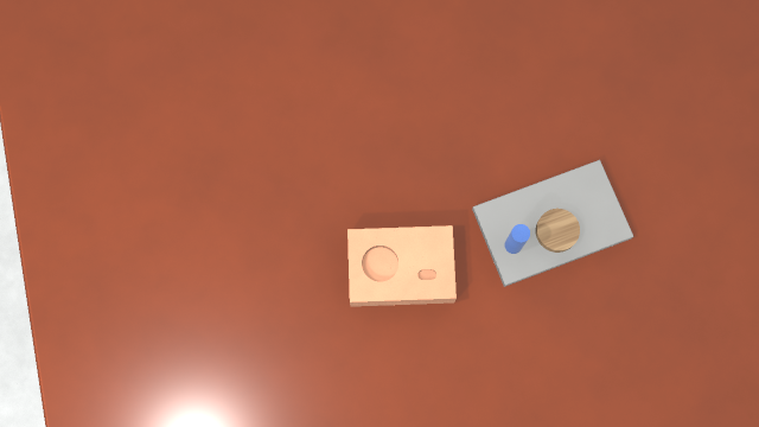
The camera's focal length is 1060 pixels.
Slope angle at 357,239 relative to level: 0°
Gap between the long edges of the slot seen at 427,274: 8mm
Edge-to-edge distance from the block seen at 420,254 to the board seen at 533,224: 22mm
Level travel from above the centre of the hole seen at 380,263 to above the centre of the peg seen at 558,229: 138mm
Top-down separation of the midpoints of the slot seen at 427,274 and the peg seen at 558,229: 107mm
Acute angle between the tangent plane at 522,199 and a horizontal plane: 0°
